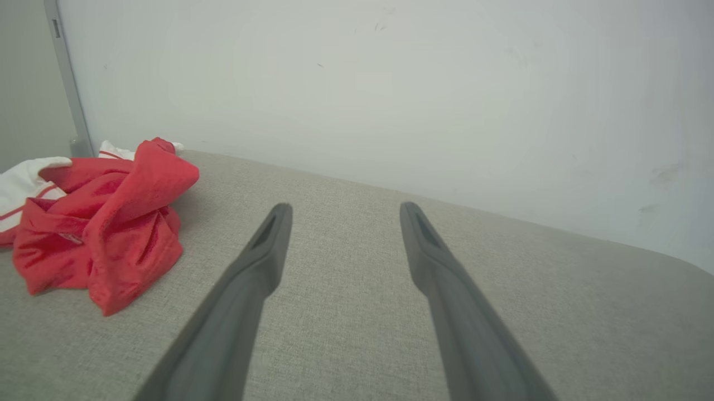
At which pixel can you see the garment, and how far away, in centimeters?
(111, 234), 21.2 centimeters

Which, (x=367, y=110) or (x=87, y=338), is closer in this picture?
(x=87, y=338)

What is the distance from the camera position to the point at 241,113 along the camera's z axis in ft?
2.100

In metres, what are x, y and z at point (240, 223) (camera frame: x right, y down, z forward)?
(-0.137, 0.039, 0.322)

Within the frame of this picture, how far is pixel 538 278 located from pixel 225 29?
70.9 centimetres

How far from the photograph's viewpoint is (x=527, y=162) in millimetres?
628

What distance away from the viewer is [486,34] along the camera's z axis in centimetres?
52.1

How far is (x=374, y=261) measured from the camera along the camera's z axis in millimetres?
305

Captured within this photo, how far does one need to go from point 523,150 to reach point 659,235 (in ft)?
1.590

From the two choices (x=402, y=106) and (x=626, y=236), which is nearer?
(x=402, y=106)

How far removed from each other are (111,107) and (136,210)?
0.656 metres

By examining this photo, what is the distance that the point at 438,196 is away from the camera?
68.9 cm

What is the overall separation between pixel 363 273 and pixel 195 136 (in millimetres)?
611

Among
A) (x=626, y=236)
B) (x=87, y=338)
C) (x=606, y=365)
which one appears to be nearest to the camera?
(x=87, y=338)

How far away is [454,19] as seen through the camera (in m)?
0.516

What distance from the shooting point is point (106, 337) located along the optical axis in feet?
0.627

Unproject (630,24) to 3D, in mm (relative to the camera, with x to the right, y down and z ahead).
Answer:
(527, -319, 486)

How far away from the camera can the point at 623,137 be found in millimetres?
581
